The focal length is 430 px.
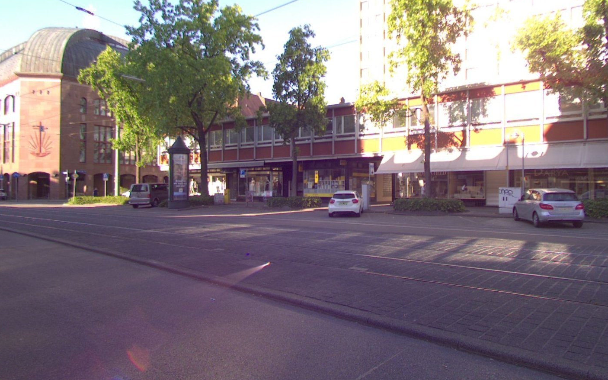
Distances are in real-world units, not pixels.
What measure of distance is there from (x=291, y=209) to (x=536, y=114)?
55.2 feet

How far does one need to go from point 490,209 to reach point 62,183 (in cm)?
5485

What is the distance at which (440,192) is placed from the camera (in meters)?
34.4

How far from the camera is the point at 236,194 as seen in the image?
157 feet

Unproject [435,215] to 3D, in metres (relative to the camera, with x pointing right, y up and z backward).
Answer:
(7.24, -1.37, -23.32)

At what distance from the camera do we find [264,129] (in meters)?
40.3

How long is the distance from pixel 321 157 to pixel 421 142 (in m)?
8.98

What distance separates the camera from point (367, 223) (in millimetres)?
19181

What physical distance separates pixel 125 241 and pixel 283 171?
107ft

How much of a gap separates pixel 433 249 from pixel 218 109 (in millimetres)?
30279

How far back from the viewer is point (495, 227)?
17605 mm

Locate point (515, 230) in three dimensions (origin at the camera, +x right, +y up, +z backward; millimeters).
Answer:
(8057, -1501, -16047)

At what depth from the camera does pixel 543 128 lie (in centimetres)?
2492

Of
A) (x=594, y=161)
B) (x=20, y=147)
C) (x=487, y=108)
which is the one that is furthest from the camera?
(x=20, y=147)

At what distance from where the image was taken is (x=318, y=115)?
31.8 metres

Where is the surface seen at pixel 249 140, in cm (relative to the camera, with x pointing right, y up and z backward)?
(-576, 517, -4645)

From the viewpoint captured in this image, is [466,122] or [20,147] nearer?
[466,122]

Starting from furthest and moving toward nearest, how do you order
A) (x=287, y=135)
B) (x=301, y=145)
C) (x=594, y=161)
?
(x=301, y=145) → (x=287, y=135) → (x=594, y=161)

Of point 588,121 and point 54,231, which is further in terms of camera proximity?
point 588,121

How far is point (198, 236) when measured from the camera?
1254cm

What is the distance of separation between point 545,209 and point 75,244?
16.2 meters

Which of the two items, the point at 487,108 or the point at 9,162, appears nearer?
the point at 487,108

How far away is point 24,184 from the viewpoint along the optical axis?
58.7 m
